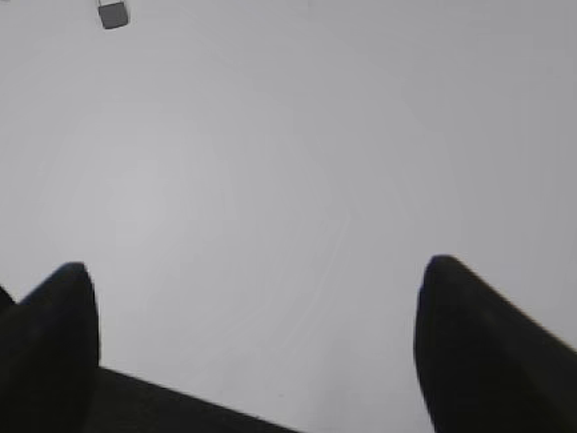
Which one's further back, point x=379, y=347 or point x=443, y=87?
Point x=443, y=87.
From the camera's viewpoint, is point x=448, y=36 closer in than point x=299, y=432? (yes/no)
No.
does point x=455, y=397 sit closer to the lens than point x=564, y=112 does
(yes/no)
Yes.
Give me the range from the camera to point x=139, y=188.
Approximately 0.340 metres.
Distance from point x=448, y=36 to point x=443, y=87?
Approximately 0.036 metres.
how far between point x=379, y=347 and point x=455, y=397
Approximately 0.217 metres.
